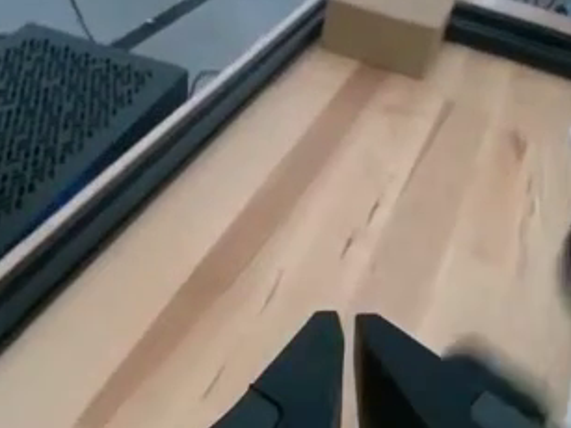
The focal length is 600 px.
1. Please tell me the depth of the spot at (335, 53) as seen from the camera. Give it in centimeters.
58.4 cm.
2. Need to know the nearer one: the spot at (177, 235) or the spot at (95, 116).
The spot at (177, 235).
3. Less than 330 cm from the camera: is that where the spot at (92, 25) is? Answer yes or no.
Yes.
